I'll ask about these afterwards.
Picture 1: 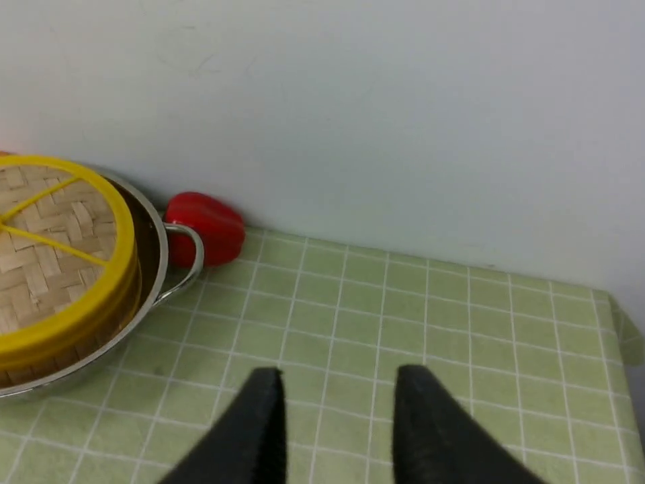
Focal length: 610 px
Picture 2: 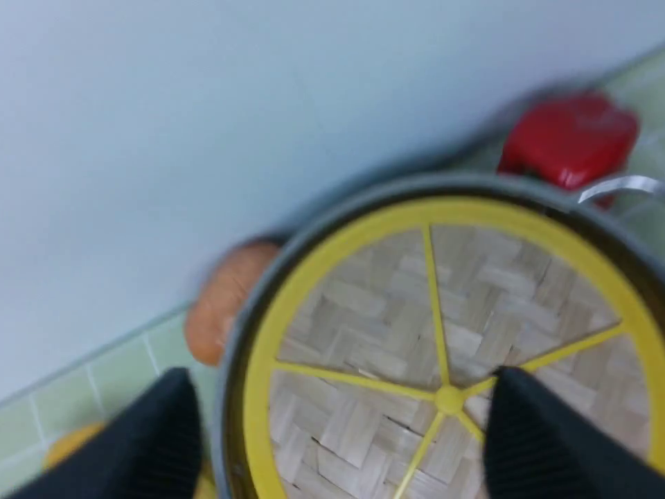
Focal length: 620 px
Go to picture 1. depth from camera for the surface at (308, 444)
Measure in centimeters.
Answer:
The surface at (308, 444) sits about 53.9 cm away.
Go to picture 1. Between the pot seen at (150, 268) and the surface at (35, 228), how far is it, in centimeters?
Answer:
Close to 10.3 cm.
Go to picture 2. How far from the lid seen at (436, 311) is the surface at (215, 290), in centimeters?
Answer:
That's roughly 15.0 cm.
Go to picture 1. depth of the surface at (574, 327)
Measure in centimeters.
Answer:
Close to 66.8 cm.
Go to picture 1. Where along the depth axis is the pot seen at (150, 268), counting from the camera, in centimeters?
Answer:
That's 57.3 cm.
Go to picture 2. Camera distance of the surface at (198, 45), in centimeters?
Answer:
Its depth is about 24.0 cm.
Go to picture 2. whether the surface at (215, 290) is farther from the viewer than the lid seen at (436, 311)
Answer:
yes
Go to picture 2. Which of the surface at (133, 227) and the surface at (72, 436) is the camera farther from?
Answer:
Farther: the surface at (72, 436)
